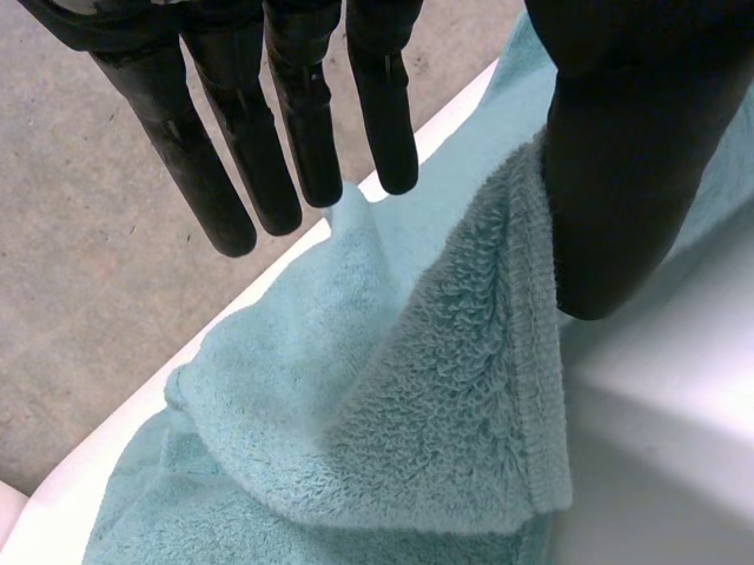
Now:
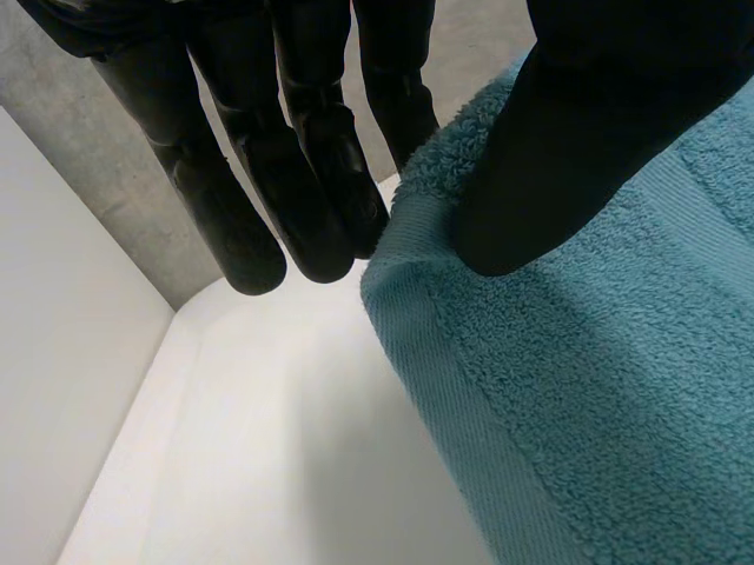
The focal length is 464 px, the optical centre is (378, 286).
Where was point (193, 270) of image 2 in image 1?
[49, 432]
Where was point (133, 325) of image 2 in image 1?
out of view
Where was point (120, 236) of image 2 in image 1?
out of view
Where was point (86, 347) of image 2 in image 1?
out of view
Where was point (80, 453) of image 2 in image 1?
out of view
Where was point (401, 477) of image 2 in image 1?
out of view
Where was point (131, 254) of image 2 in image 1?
out of view
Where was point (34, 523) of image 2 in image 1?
out of view
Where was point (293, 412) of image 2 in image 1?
out of view
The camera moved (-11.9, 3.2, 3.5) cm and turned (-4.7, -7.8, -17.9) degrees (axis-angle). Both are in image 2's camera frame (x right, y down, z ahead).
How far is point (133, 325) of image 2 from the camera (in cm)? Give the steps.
Match in image 1: out of view, so can't triangulate
Depth by eye ≈ 51.3 cm
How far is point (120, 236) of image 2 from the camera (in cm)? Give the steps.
Match in image 1: out of view, so can't triangulate
Depth by eye ≈ 56.7 cm
